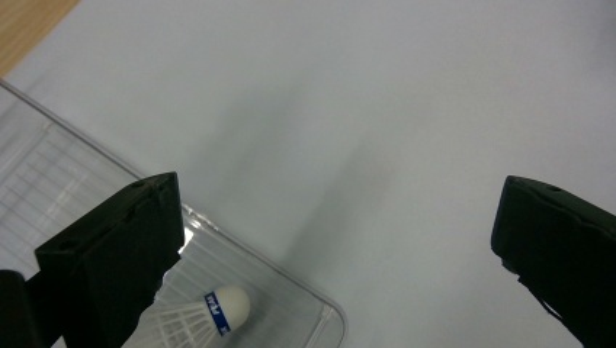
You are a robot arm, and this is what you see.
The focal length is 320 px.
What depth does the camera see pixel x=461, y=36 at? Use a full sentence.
The distance between the camera and pixel x=461, y=36 comes out to 10.2 inches.
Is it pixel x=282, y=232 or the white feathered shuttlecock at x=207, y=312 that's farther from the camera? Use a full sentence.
Comparing the white feathered shuttlecock at x=207, y=312 and pixel x=282, y=232, the more distant object is pixel x=282, y=232.
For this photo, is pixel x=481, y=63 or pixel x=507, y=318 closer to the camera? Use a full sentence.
Of pixel x=481, y=63 and pixel x=507, y=318, the one in front from the camera's view is pixel x=507, y=318.
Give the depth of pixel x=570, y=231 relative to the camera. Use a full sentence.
Pixel x=570, y=231 lies at roughly 2.6 inches from the camera.
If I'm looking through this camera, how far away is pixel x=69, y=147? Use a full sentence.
The depth of pixel x=69, y=147 is 9.2 inches.
